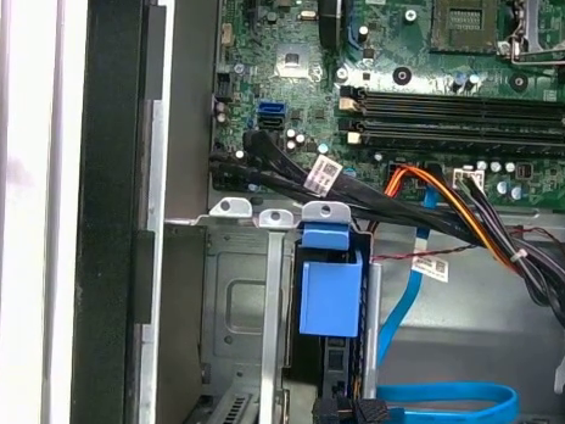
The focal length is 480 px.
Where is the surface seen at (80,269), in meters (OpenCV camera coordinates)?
(-0.067, 0.019, 0.164)

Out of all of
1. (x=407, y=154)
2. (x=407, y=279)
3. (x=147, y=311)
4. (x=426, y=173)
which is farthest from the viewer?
(x=407, y=279)

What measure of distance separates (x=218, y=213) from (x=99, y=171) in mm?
42

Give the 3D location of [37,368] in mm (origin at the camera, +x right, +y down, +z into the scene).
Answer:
(-175, 112, 350)

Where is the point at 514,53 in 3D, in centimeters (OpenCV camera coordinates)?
(14.9, -10.2, 30.4)

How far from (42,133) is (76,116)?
2.8cm

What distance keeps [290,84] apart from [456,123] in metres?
0.110

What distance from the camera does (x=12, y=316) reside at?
0.352 metres

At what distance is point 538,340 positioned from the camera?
1.036 feet

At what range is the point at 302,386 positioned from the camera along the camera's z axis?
178mm

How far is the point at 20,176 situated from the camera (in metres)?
0.355

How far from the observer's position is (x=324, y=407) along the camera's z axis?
0.480 ft

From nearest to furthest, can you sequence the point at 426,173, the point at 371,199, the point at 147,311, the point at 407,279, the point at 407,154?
the point at 147,311, the point at 371,199, the point at 426,173, the point at 407,154, the point at 407,279

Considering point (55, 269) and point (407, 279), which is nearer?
point (407, 279)

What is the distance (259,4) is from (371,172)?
0.132 meters

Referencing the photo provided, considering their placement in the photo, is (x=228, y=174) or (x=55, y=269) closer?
(x=228, y=174)

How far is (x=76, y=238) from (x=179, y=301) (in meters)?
0.113

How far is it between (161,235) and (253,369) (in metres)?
0.188

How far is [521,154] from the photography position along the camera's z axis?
0.981 ft

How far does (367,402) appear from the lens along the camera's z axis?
5.87 inches

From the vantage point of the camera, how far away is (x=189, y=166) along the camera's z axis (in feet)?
0.884

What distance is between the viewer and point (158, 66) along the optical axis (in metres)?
0.170

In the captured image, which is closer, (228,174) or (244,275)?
(228,174)
